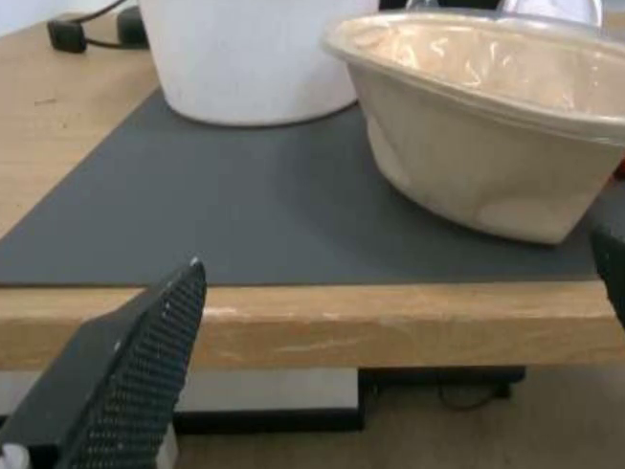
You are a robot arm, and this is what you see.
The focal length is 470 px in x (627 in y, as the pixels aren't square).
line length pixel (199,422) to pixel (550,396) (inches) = 34.3
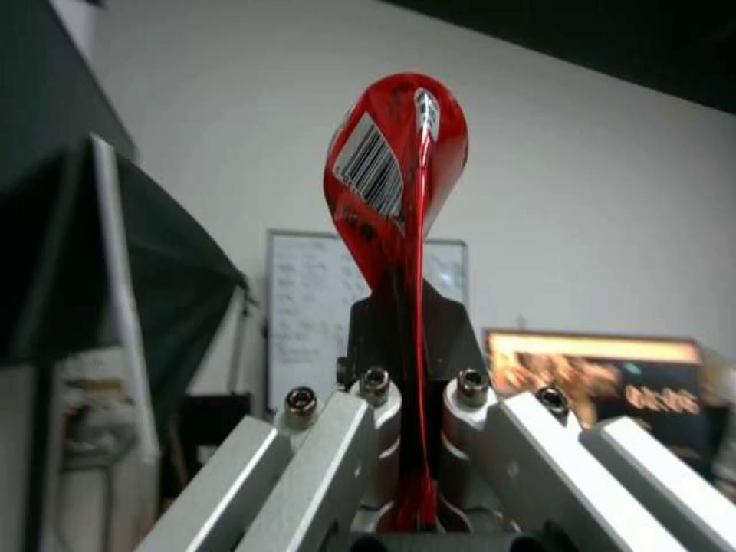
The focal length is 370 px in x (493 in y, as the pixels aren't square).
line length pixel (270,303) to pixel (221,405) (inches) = 23.3
